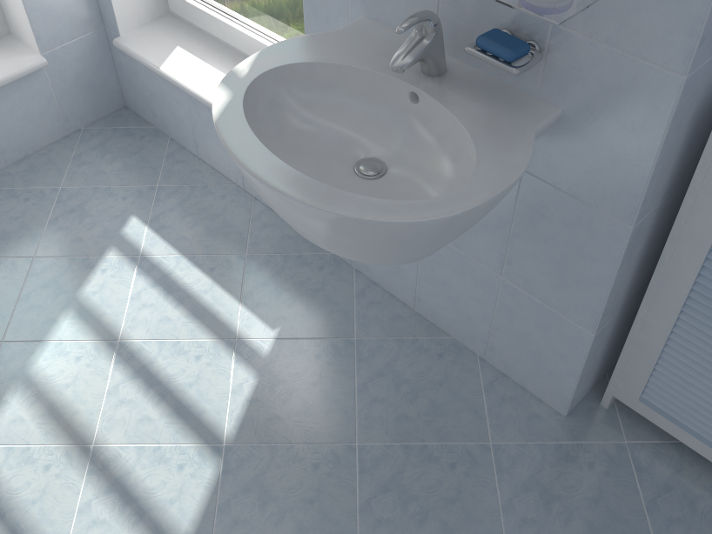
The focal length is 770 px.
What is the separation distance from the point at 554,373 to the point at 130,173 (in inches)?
62.4

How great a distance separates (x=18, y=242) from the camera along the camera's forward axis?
2425 millimetres

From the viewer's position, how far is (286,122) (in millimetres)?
1617

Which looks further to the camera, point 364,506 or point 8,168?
point 8,168

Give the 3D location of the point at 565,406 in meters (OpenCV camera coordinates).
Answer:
(0.52, 0.35, 1.96)

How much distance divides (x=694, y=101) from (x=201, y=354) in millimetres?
1374

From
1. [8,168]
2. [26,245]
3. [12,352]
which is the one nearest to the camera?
[12,352]

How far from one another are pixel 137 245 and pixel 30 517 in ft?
2.98

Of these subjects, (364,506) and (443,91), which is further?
(364,506)

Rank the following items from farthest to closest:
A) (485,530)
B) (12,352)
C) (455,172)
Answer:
(12,352), (485,530), (455,172)

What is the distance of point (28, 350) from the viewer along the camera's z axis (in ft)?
6.98

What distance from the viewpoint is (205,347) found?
7.01 feet

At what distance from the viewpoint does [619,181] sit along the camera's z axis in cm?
146

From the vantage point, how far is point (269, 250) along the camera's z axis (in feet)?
7.86

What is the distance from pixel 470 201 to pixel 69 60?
191 centimetres

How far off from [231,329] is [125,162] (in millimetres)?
882

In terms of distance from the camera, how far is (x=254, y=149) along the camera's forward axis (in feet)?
4.57

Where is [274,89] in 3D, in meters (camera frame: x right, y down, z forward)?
(-0.17, -0.37, 1.61)

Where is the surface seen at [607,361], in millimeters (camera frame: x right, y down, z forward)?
(641, 241, 1995)

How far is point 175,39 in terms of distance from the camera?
262cm

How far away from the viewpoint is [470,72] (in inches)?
60.9

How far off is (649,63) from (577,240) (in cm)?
43

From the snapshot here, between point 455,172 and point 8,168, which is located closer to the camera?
point 455,172
